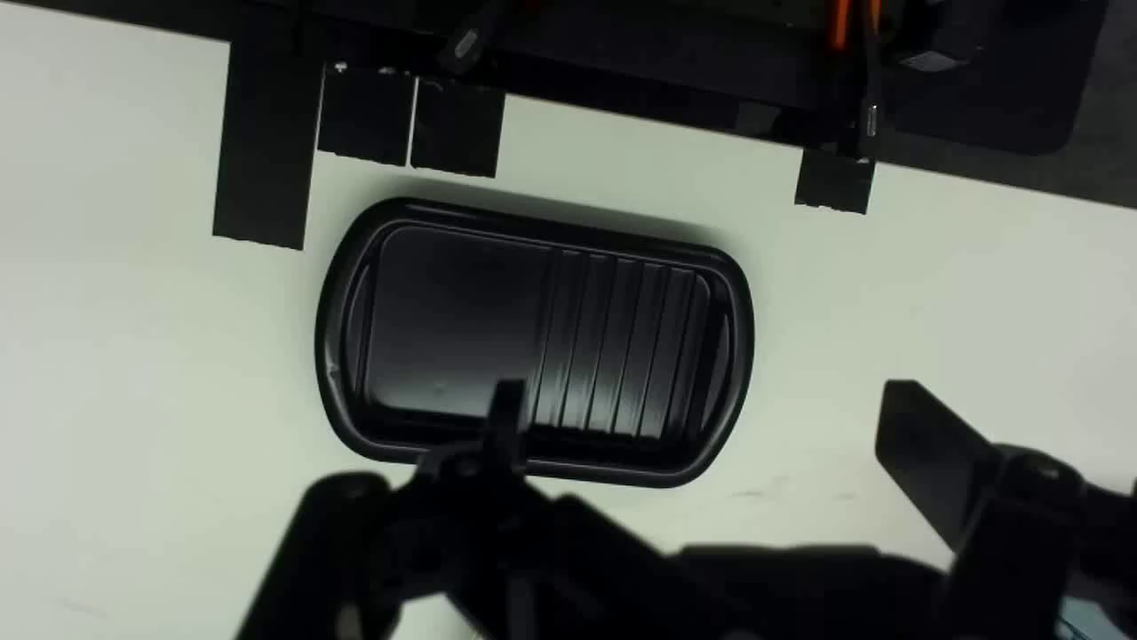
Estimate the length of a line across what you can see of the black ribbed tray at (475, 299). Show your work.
Actual size ~ 26.1 cm
Opposite edges: (317, 318), (747, 379)
Size in the image = sqrt((747 - 317)**2 + (379 - 318)**2) = 434 px
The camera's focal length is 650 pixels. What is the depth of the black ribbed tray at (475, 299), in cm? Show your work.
Depth = focal length * actual size / size in the image = 650 * 26.1 / 434 = 39.1 cm
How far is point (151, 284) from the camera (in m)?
0.373
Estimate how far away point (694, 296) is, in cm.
41.0
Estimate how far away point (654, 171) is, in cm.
39.7
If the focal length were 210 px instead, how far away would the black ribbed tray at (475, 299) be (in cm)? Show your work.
Depth = focal length * actual size / size in the image = 210 * 26.1 / 434 = 12.6 cm
